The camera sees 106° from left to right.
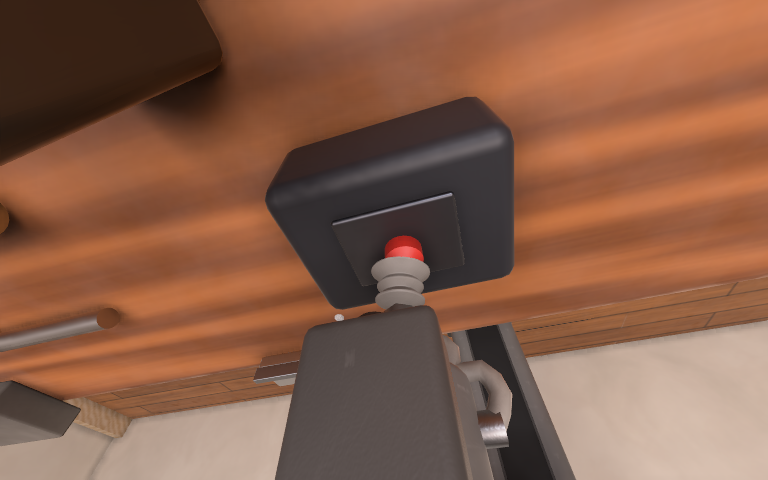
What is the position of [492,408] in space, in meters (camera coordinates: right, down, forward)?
(0.030, 0.046, 0.080)

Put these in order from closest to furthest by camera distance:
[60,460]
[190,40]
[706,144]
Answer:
[190,40] < [706,144] < [60,460]

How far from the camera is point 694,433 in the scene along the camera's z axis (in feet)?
4.354

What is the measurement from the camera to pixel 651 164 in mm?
161

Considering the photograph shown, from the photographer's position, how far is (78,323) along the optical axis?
0.220m

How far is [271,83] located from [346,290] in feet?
0.335

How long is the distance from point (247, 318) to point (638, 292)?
0.315 m

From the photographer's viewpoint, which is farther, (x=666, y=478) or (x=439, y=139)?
(x=666, y=478)

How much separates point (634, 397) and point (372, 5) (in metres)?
2.069

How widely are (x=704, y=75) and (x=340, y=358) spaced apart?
0.198 m

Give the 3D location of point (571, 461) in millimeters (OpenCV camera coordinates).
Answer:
(878, 1037, 1372)

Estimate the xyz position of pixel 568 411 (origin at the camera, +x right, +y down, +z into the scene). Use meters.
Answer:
(0.954, 0.887, 1.516)

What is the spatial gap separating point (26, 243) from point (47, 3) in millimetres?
212

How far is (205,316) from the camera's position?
23.9 centimetres

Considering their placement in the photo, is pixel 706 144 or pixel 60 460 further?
pixel 60 460

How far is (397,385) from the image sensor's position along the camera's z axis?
0.175 ft

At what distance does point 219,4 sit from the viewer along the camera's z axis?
114 mm

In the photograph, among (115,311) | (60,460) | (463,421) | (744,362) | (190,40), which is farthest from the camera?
(60,460)

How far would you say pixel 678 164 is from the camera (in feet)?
0.530

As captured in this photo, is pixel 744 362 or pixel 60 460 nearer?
pixel 744 362

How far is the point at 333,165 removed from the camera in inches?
4.49

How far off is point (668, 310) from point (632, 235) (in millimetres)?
1861

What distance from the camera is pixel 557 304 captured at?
239mm
